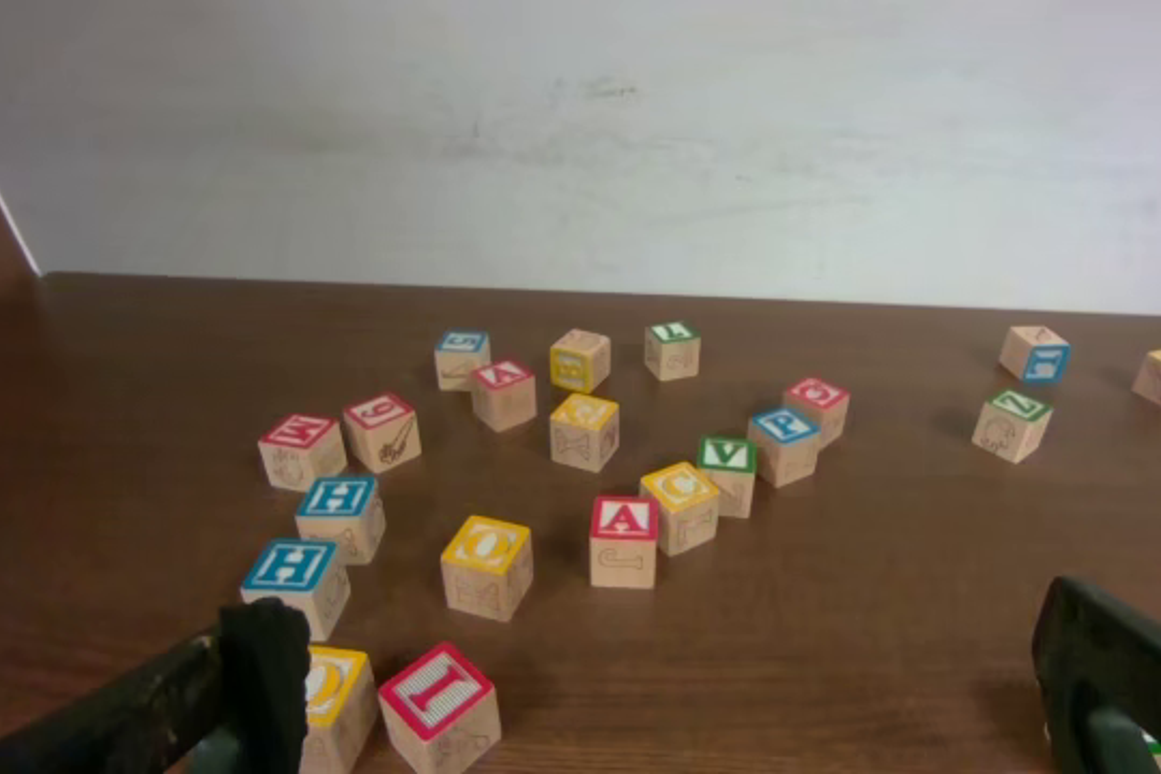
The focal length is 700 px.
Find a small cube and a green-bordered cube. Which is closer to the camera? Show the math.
Small cube: at (302, 443), depth ≈ 36.3 cm
Green-bordered cube: at (1015, 418), depth ≈ 41.3 cm
Comparison: 36.3 < 41.3
Closer to the camera: small cube
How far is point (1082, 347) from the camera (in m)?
0.564
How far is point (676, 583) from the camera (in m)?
0.329
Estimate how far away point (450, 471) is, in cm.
39.6
